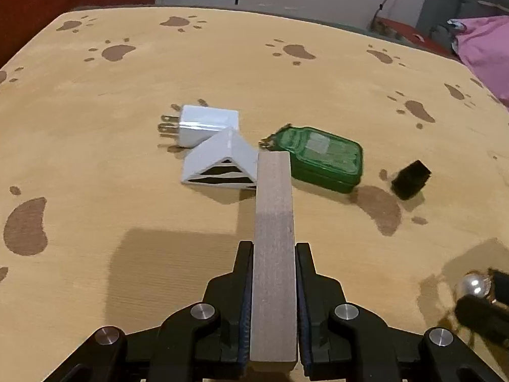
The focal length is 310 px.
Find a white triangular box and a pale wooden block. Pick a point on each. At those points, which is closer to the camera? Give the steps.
White triangular box: pixel (224, 161), depth ≈ 18.9 cm
Pale wooden block: pixel (272, 349), depth ≈ 8.4 cm
Compare the depths: 8.4 < 18.9
Answer: pale wooden block
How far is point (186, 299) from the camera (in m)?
0.149
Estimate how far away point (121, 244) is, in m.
0.162
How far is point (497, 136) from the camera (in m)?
0.357
